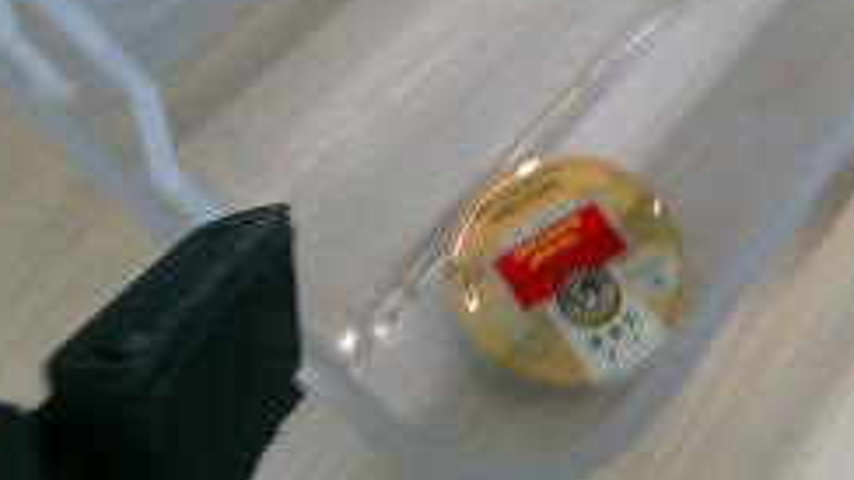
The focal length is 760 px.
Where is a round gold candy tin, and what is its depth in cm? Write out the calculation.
Position in the image: (568, 278)
Endpoints: (449, 273), (684, 273)
Size in the image = 684 − 449 = 235 px
Real size ≈ 7.0 cm
Depth = focal length × real size ÷ size in the image = 760 × 7.0 ÷ 235 = 22.6 cm
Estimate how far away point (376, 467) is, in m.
0.22
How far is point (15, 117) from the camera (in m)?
0.27
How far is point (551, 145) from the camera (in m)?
0.27
